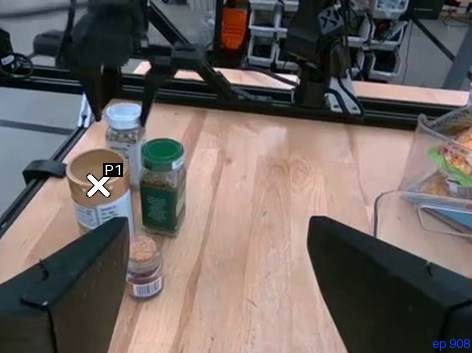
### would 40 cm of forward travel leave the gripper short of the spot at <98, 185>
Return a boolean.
False

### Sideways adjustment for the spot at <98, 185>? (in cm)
8.7 cm to the left

